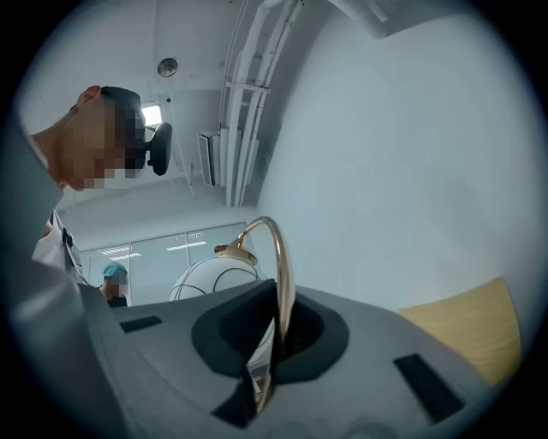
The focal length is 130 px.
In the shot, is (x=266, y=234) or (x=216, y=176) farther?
(x=266, y=234)

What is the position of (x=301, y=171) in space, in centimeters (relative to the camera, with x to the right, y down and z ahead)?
(26.2, -46.8, 125.4)

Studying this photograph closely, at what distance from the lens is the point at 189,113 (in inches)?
53.87

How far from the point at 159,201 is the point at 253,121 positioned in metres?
2.391

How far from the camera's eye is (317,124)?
0.948m

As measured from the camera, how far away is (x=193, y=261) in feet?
6.244

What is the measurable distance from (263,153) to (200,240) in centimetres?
185.6

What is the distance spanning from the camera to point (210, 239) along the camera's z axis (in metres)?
2.178

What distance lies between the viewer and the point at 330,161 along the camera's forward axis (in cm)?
93.1

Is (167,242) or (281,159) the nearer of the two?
(281,159)

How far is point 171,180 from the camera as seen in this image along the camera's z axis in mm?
2157

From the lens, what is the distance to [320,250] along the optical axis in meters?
1.190

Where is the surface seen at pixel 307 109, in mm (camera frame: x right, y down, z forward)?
(299, -1011, 987)

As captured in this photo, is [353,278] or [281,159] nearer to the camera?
[353,278]

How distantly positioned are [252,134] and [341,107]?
44.53 inches

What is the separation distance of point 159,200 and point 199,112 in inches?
73.40

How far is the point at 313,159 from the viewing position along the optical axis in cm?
107.7

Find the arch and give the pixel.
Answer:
(280,266)
